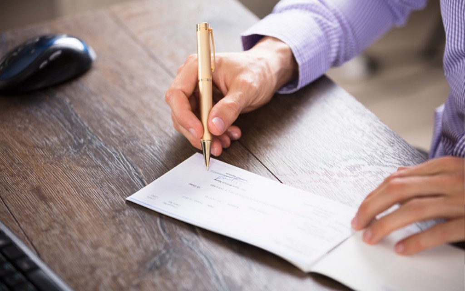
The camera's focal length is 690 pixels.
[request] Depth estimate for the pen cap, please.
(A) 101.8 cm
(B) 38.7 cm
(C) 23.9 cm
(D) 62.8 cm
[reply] D
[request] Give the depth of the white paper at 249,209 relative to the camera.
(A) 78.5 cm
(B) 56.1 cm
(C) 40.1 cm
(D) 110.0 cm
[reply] B
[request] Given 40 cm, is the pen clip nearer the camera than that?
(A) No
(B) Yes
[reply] A
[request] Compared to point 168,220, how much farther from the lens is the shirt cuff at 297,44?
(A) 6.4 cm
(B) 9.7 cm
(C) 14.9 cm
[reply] C
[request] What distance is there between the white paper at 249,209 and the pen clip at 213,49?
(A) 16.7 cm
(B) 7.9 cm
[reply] A
